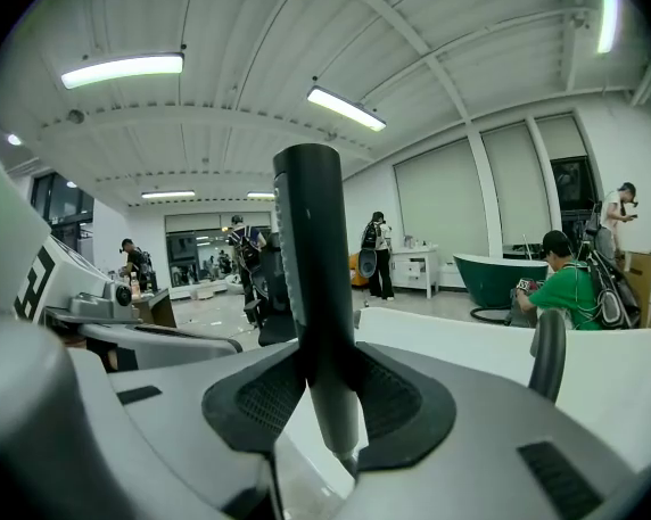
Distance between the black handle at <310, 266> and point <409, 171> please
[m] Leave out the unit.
3.8
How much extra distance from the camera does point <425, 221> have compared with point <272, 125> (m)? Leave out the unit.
0.9
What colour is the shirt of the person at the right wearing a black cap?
The shirt is green.
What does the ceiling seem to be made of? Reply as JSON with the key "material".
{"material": "metal"}
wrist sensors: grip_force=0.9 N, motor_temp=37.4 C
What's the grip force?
0.9 N
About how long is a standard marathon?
A standard marathon is about 42.2 kilometres long.
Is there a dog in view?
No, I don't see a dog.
